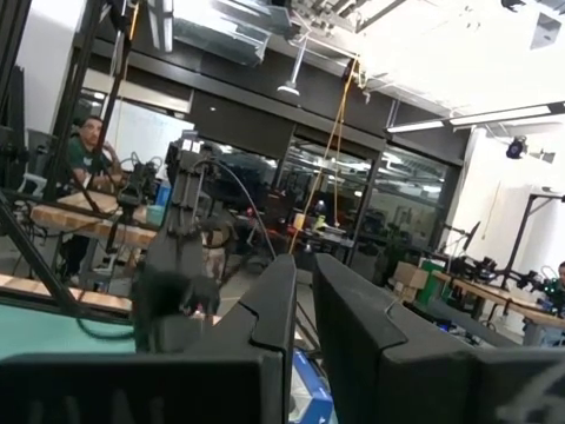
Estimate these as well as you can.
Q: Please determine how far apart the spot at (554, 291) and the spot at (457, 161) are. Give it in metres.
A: ~2.54 m
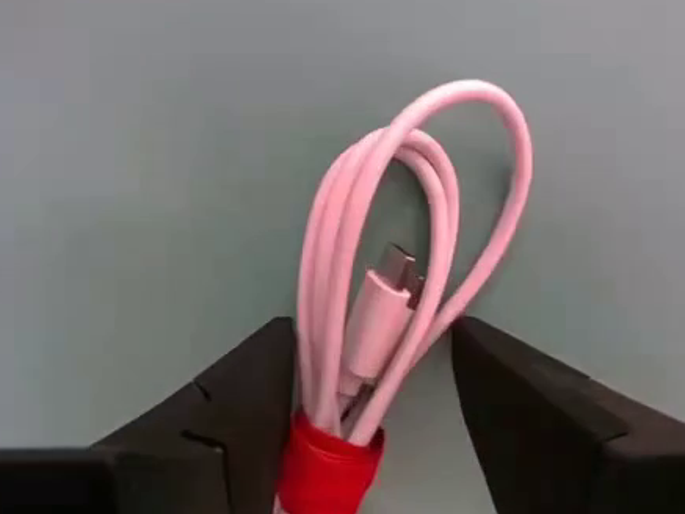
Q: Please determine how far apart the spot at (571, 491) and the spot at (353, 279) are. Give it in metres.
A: ~0.05 m
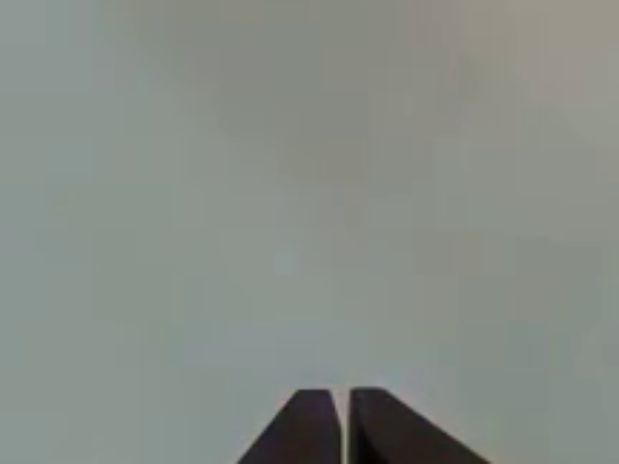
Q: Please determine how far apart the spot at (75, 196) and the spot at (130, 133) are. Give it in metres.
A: ~0.02 m
